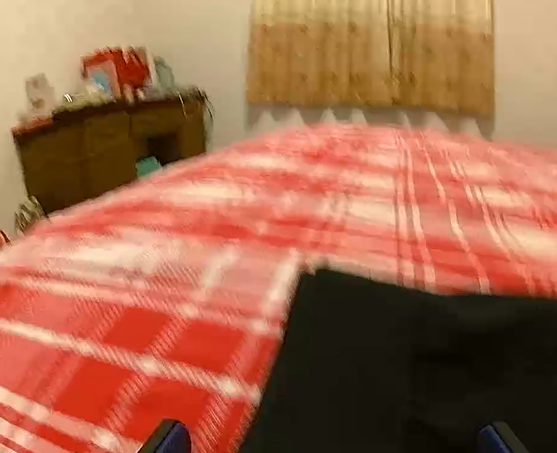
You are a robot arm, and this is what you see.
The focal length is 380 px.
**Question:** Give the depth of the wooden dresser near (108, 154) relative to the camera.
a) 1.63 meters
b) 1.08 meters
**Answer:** a) 1.63 meters

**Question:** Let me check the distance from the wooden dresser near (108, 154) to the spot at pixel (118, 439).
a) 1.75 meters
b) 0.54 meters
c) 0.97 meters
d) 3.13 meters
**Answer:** a) 1.75 meters

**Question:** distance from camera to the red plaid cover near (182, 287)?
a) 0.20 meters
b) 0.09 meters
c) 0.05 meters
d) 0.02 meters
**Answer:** a) 0.20 meters

